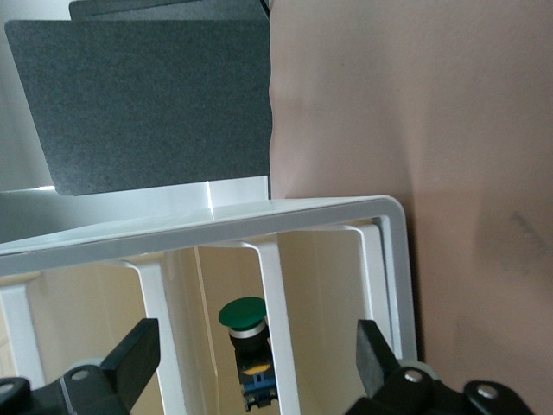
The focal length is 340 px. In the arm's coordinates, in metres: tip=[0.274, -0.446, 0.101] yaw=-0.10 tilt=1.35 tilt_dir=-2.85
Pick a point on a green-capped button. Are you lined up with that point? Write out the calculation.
Green-capped button: pixel (244, 313)
Going straight down, the gripper lands at: (447, 298)
Error right in the image: about -0.072 m
Error up in the image: about -0.051 m
Image right, in the arm's axes = (cos(yaw), sin(yaw)) = (cos(-0.10), sin(-0.10)) = (0.995, -0.100)
Image up, in the arm's axes = (-sin(yaw), cos(yaw)) = (0.100, 0.995)
Move = error right * image right + error up * image up = -0.072 * (0.995, -0.100) + (-0.051) * (0.100, 0.995) = (-0.077, -0.044) m
Target = tip + move = (0.274, -0.446) + (-0.077, -0.044) = (0.197, -0.490) m
Distance to move = sqrt((-0.077)^2 + (-0.044)^2) = 0.089 m
Lined up (within 0.02 m)? 0.089 >= 0.02, so no
